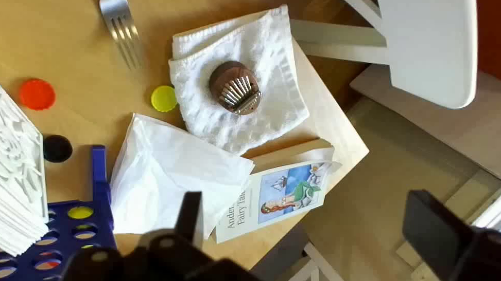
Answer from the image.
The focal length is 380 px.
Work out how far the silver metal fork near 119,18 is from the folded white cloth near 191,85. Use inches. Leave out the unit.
4

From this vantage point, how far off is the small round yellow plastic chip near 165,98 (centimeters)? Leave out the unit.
44

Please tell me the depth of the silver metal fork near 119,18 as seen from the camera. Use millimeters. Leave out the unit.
378

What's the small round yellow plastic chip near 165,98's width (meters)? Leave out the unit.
0.03

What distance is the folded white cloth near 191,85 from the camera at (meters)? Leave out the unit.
0.43

